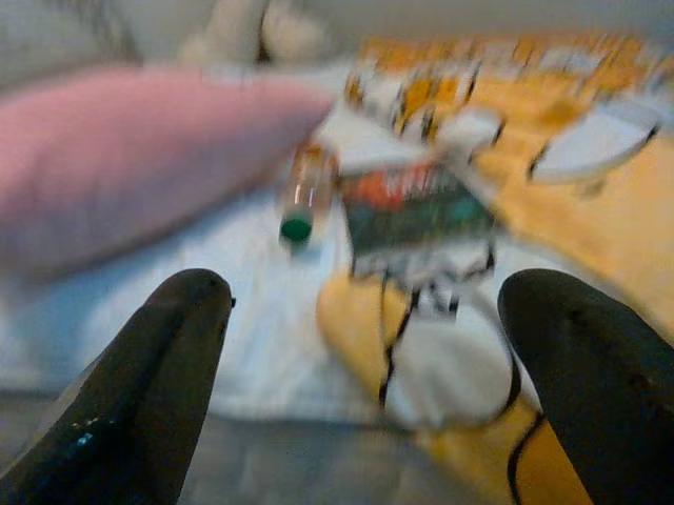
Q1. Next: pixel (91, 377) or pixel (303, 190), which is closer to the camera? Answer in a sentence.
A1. Of pixel (303, 190) and pixel (91, 377), the one nearer the lens is pixel (91, 377).

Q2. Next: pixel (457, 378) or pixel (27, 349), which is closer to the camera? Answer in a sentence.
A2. Of pixel (27, 349) and pixel (457, 378), the one nearer the lens is pixel (457, 378).

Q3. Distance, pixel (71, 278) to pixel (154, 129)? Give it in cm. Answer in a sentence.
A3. distance from pixel (71, 278) to pixel (154, 129) is roughly 16 cm

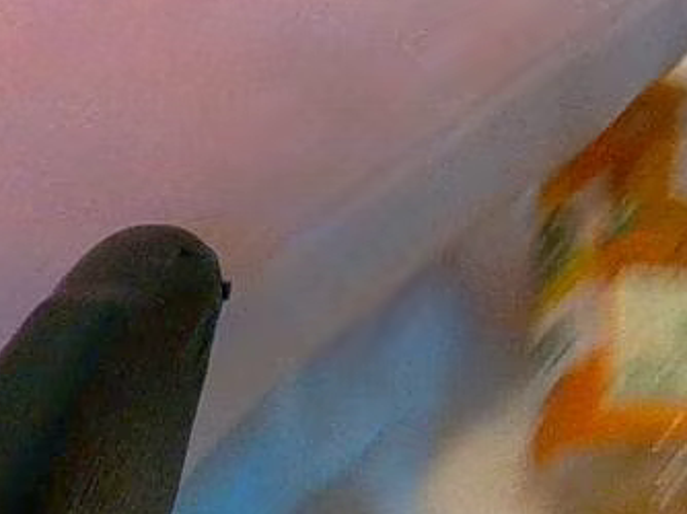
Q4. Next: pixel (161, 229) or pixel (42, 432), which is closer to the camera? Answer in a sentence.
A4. Of pixel (42, 432) and pixel (161, 229), the one nearer the lens is pixel (42, 432).

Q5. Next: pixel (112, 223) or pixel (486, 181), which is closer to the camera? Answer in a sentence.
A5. Of pixel (486, 181) and pixel (112, 223), the one nearer the lens is pixel (112, 223).

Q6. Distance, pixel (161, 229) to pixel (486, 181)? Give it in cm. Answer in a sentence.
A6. distance from pixel (161, 229) to pixel (486, 181) is roughly 6 cm

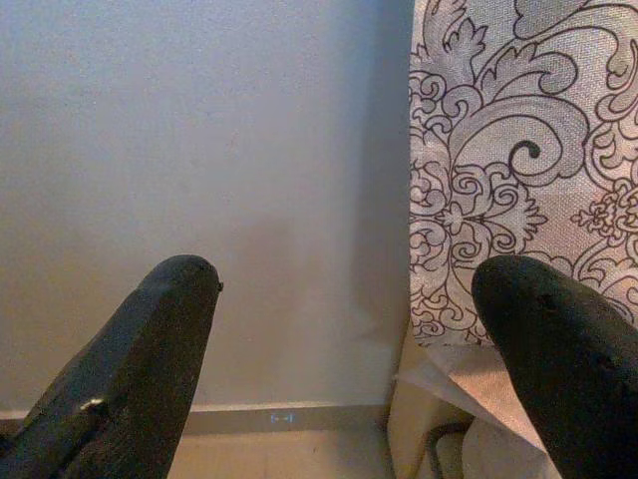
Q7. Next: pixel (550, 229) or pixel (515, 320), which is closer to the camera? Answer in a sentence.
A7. Of pixel (515, 320) and pixel (550, 229), the one nearer the lens is pixel (515, 320).

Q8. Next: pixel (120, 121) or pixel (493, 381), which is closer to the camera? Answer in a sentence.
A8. Of pixel (493, 381) and pixel (120, 121), the one nearer the lens is pixel (493, 381).

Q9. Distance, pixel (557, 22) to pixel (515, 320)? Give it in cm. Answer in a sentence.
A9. distance from pixel (557, 22) to pixel (515, 320) is roughly 21 cm

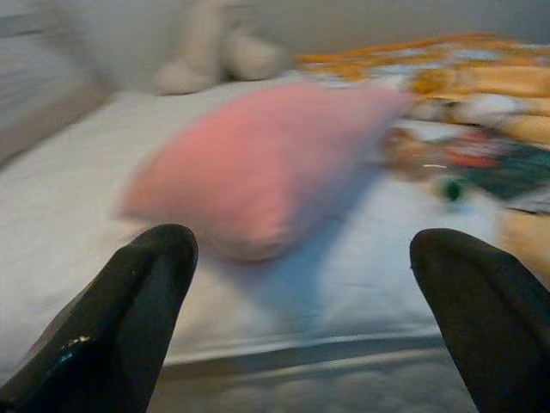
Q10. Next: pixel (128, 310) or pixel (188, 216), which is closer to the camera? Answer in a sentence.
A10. Of pixel (188, 216) and pixel (128, 310), the one nearer the lens is pixel (128, 310).

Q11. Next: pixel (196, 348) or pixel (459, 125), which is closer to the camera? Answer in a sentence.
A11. Of pixel (459, 125) and pixel (196, 348), the one nearer the lens is pixel (196, 348).

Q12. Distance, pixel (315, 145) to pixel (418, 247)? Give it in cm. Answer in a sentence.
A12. distance from pixel (315, 145) to pixel (418, 247) is roughly 29 cm

